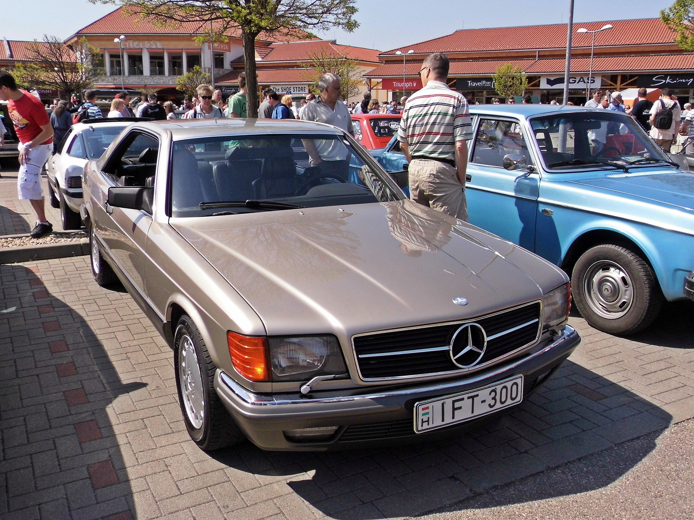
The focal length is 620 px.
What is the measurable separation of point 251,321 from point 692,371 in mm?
3243

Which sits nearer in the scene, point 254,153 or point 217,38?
point 254,153

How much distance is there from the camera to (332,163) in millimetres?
4267

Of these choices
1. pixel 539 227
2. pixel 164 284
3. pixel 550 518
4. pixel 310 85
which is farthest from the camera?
pixel 310 85

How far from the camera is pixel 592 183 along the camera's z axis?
200 inches

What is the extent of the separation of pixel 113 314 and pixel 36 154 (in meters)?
3.16

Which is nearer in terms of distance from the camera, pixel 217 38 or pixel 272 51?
pixel 217 38

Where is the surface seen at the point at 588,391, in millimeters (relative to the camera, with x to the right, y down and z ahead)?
(1513, 827, 3946)

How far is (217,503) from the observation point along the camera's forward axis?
2.81 meters

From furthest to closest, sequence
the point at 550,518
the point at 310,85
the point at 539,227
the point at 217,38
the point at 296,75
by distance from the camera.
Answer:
the point at 296,75, the point at 310,85, the point at 217,38, the point at 539,227, the point at 550,518

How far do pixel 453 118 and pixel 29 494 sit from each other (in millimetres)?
3798

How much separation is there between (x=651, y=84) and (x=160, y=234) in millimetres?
38579

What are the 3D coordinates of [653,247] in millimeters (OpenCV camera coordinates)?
(2189, -93, 4497)

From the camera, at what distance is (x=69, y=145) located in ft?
27.8

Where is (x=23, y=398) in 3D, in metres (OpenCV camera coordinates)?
(-1.97, 0.84, 3.77)

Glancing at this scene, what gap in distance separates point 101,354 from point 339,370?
249 cm

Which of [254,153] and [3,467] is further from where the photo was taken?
[254,153]

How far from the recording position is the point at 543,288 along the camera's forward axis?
3.14 meters

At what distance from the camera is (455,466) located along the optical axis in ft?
10.3

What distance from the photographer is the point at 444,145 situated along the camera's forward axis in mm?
5002

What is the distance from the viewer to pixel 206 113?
427 inches

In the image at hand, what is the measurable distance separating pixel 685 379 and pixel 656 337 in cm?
79

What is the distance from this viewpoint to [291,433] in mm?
2639
